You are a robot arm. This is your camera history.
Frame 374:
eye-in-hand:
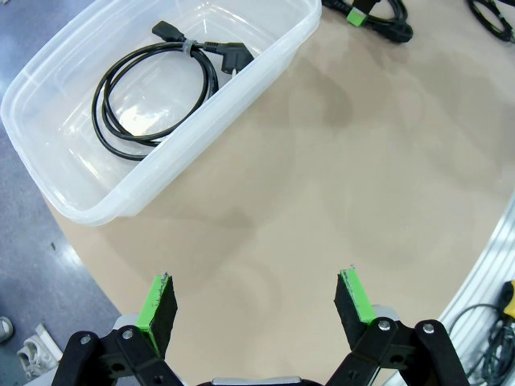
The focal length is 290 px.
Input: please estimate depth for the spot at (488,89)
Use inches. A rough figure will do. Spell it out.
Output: fifteen inches
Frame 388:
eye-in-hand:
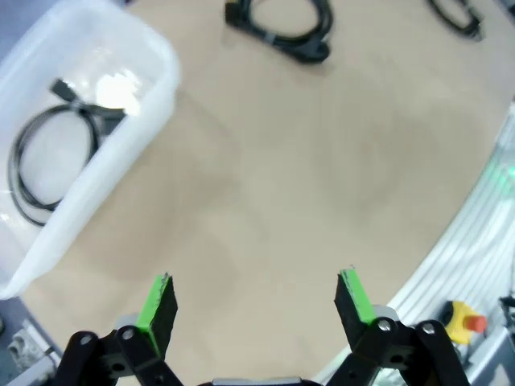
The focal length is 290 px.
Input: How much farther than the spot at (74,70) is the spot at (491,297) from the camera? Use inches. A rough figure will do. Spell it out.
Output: eight inches
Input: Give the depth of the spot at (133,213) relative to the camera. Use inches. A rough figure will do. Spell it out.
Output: thirteen inches
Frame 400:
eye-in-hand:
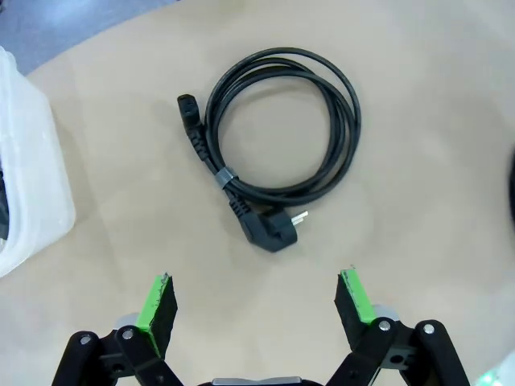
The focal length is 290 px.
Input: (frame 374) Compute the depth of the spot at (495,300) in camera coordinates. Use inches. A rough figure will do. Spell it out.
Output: eighteen inches
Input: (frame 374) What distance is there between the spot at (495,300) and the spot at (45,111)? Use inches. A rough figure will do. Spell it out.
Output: thirty-five inches
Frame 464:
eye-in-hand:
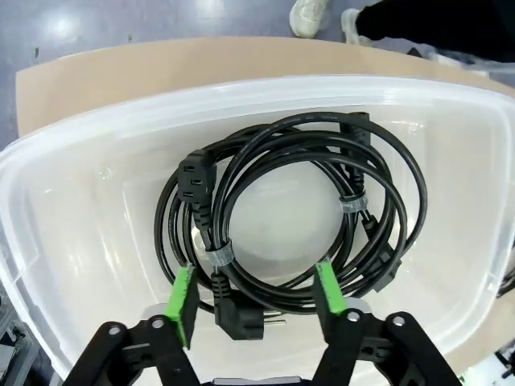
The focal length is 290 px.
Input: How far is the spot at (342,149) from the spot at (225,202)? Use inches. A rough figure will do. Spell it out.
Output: four inches
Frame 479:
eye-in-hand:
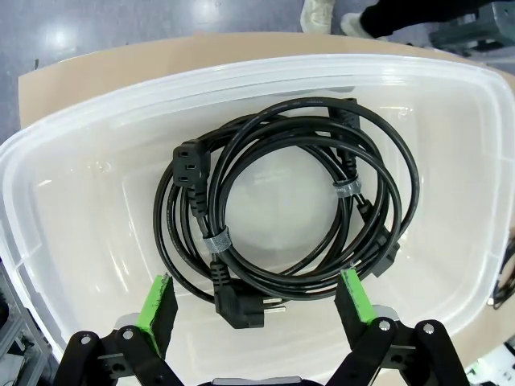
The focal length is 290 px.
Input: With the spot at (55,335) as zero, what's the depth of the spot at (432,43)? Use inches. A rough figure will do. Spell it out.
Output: thirty-nine inches
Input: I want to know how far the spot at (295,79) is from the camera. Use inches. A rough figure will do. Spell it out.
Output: five inches
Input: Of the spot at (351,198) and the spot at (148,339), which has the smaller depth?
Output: the spot at (148,339)
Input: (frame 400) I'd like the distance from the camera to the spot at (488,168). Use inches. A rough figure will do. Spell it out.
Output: eleven inches
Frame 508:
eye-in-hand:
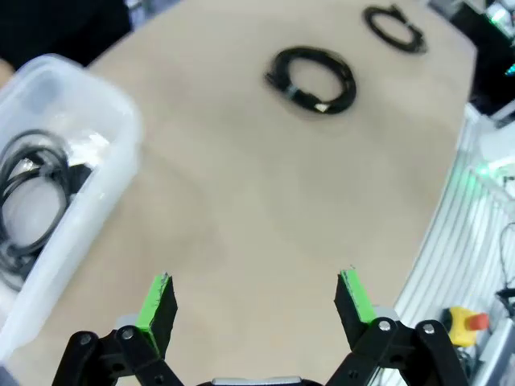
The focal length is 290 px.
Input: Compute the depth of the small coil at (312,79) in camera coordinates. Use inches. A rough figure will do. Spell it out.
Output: seventeen inches
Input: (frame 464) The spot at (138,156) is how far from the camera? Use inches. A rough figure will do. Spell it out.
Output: eight inches
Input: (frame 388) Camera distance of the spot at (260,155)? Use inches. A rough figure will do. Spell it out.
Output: fourteen inches
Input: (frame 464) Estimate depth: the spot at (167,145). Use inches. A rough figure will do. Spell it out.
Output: eight inches
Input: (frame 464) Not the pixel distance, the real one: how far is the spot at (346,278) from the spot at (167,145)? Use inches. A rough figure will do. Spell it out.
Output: seven inches
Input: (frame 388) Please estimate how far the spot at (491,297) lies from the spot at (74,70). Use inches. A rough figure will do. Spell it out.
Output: thirty-nine inches
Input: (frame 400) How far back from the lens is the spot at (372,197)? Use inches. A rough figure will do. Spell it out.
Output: eleven inches
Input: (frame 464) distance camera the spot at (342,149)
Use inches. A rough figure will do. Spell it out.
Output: eight inches
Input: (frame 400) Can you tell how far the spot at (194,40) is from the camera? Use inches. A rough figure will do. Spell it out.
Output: eleven inches
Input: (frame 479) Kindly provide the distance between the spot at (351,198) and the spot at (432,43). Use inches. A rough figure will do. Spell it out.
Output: fifty-six inches
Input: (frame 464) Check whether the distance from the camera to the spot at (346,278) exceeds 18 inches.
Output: no
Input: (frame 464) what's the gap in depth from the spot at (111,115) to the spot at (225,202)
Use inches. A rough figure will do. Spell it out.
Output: four inches
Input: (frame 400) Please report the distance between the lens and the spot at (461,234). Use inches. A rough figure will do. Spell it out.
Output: eleven inches
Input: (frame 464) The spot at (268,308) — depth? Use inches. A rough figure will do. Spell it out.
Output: nine inches
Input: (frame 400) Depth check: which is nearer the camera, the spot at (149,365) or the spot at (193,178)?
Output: the spot at (149,365)
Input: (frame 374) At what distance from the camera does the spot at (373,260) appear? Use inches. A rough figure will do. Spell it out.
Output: thirteen inches
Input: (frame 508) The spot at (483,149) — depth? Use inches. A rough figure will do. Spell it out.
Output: twenty-five inches
